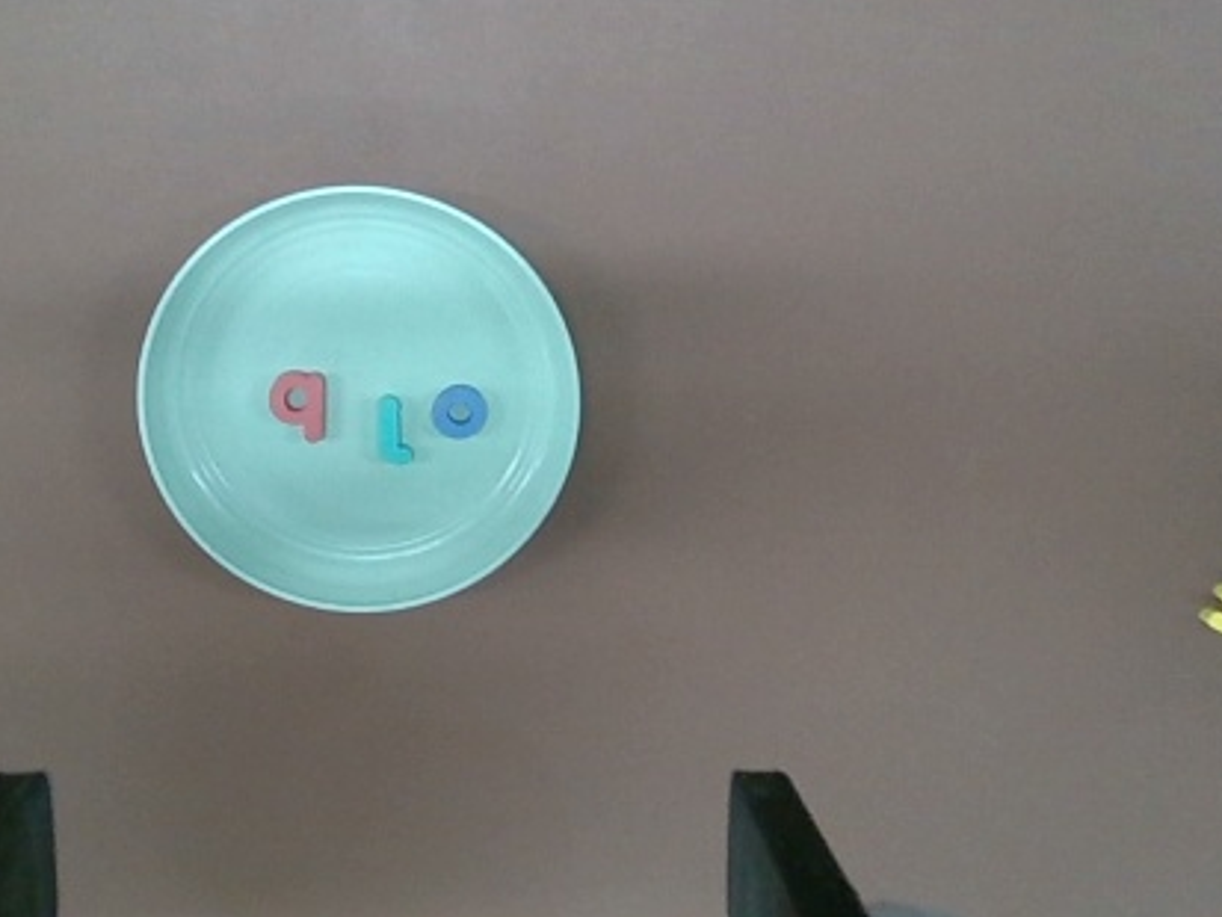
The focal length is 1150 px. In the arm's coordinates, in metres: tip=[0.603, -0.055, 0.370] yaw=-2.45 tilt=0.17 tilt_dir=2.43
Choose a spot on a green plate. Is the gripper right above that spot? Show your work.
Green plate: at (383, 294)
Spot straight below the gripper: (420, 296)
Gap right in the picture ≈ -0.017 m
Gap up in the picture ≈ 0.002 m
Picture right, in the arm's axes = (cos(yaw), sin(yaw)) = (cos(-2.45), sin(-2.45)) = (-0.770, -0.638)
Picture up, in the arm's axes = (-sin(yaw), cos(yaw)) = (0.638, -0.770)
Move = gap right × picture right + gap up × picture up = -0.017 × (-0.770, -0.638) + 0.002 × (0.638, -0.770) = (0.014, 0.009) m
New position = tip + move = (0.603, -0.055) + (0.014, 0.009) = (0.617, -0.046) m
Length of the move = √(0.014² + 0.009²) = 0.017 m
Lined up (within 0.02 m)? 0.017 < 0.02, so yes
